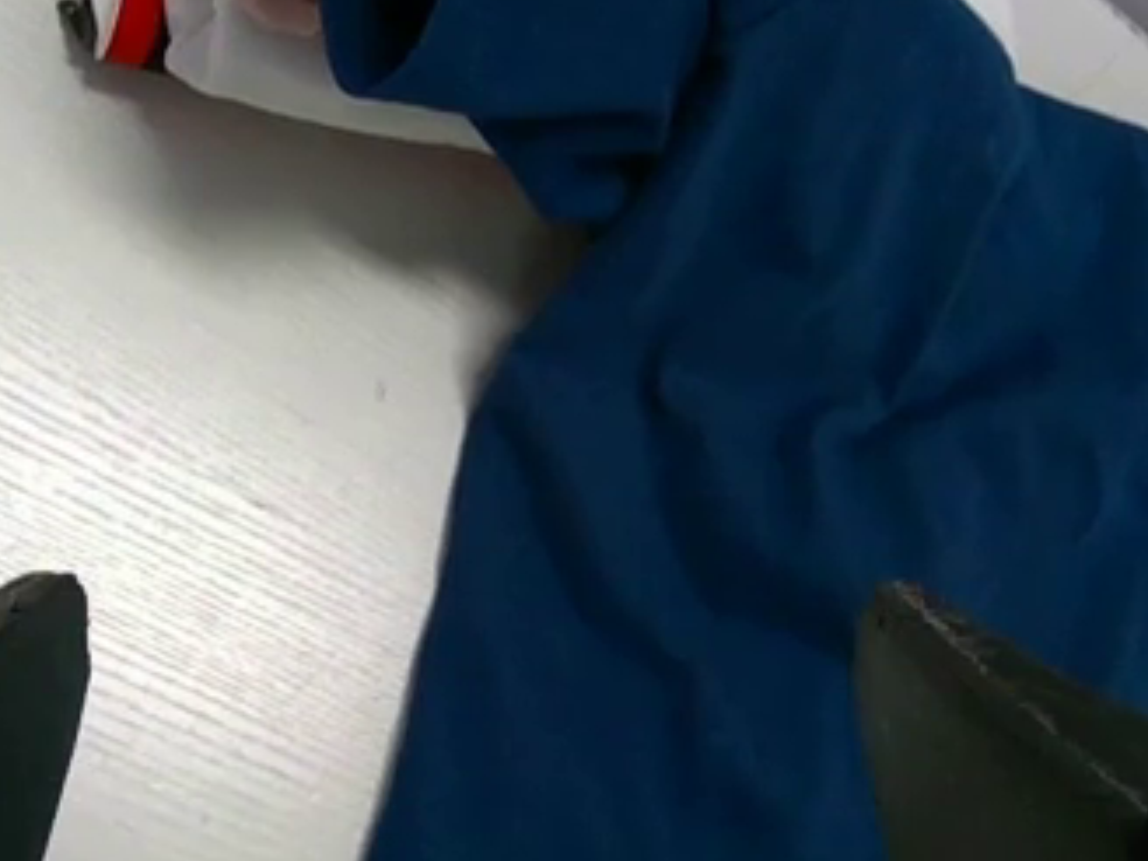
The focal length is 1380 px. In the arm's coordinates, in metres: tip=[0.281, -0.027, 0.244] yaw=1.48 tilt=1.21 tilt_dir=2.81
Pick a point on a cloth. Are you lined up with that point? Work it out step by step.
Cloth: pixel (901, 320)
Going straight down, the gripper lands at: (3, 716)
Error right in the image ≈ 0.260 m
Error up in the image ≈ 0.135 m
Image right, in the arm's axes = (cos(yaw), sin(yaw)) = (cos(1.48), sin(1.48)) = (0.091, 0.996)
Image up, in the arm's axes = (-sin(yaw), cos(yaw)) = (-0.996, 0.091)
Move = error right * image right + error up * image up = 0.260 * (0.091, 0.996) + 0.135 * (-0.996, 0.091) = (-0.111, 0.271) m
New position = tip + move = (0.281, -0.027) + (-0.111, 0.271) = (0.170, 0.244) m
Distance to move = sqrt((-0.111)^2 + 0.271^2) = 0.293 m
Lined up (within 0.02 m)? 0.293 >= 0.02, so no
